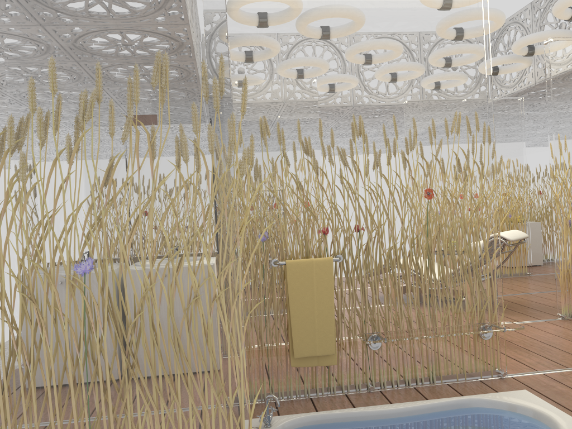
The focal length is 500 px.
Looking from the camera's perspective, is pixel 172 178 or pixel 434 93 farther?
pixel 434 93

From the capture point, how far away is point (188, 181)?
1.69 meters

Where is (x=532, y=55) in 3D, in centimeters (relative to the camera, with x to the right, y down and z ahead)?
(320, -207, 644)

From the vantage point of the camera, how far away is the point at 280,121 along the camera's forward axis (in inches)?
118

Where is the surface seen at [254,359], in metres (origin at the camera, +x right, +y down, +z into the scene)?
(-0.19, 0.87, 2.97)

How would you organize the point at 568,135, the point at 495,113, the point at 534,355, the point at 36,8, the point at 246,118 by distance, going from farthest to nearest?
the point at 495,113, the point at 568,135, the point at 534,355, the point at 246,118, the point at 36,8

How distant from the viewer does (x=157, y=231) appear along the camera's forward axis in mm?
1683

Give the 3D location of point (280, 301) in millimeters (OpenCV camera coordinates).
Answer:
(-32, 525, 2995)

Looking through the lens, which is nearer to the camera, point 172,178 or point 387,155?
point 172,178

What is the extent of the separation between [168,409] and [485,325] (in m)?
2.08

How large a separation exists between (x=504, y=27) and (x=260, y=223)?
22.8ft

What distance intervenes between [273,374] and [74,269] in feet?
5.50

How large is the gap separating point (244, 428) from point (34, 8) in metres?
1.58

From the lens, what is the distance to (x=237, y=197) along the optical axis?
296cm

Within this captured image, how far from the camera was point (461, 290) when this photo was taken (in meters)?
3.14

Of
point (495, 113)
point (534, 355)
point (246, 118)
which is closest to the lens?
point (246, 118)

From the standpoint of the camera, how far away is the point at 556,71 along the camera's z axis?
180 inches

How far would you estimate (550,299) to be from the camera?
18.1 feet

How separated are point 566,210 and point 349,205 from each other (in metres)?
2.69

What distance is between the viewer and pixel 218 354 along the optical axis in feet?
5.61

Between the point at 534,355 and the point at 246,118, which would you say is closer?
the point at 246,118

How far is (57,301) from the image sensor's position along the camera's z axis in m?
1.64

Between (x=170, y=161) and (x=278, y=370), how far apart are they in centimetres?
176
